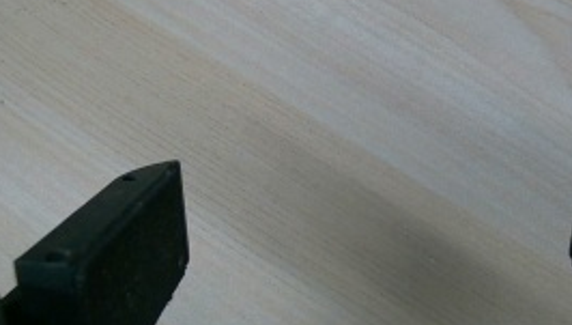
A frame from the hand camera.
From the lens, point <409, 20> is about 0.155 meters away.
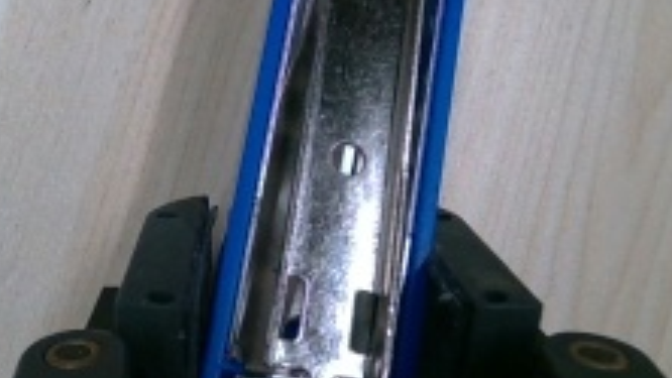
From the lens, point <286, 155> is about 0.086 meters away.
